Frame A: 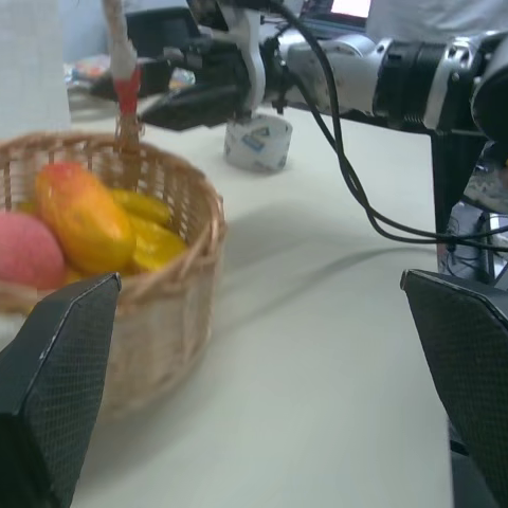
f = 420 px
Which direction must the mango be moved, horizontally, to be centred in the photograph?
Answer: Right
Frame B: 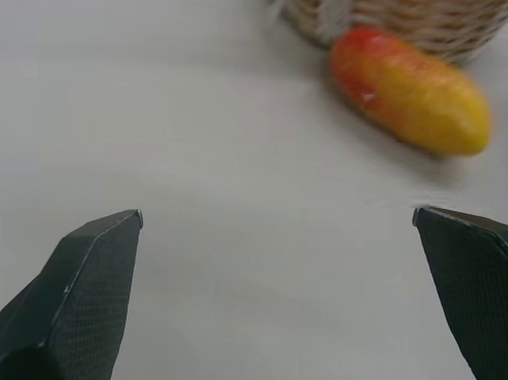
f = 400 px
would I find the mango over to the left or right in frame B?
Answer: Right
